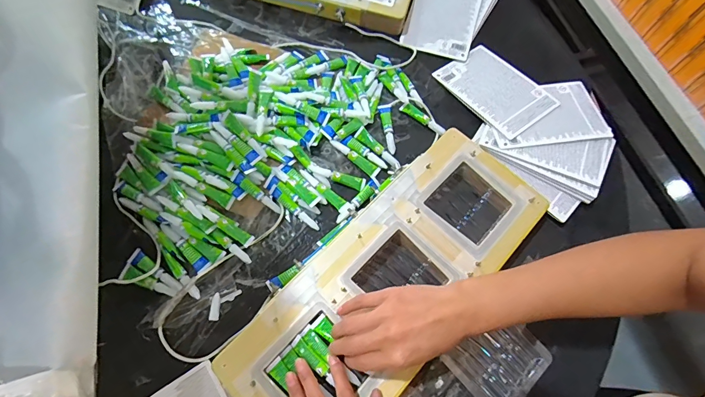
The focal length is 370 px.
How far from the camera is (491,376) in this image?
0.44m

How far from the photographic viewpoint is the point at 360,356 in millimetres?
363

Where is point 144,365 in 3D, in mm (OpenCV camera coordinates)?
(-235, 189, 422)

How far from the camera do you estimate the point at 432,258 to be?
0.46 m

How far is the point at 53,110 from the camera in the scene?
1.155 ft

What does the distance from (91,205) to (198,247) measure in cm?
14.1

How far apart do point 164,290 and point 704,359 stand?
1326mm

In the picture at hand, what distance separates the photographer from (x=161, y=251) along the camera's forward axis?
0.46 m

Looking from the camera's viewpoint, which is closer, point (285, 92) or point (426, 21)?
point (285, 92)

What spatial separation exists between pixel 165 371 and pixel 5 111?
304 mm

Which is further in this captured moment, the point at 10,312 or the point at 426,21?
the point at 426,21

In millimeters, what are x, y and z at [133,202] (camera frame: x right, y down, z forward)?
(-286, 6, 488)

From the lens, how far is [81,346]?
308mm

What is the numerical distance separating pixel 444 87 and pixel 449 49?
0.249ft

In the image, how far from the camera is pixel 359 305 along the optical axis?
0.38m

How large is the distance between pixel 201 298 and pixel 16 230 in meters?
0.20

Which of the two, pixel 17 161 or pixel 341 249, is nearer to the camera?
pixel 17 161

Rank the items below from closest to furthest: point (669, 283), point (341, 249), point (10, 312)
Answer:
point (10, 312) → point (669, 283) → point (341, 249)

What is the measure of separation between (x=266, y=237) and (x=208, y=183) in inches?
4.12

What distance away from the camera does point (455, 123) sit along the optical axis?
57.0cm

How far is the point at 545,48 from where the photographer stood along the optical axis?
0.67 meters

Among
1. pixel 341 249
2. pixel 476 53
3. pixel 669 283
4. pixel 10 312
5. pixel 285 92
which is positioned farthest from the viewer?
pixel 476 53

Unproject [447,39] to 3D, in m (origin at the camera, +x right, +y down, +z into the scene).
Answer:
(0.160, -0.266, 0.625)
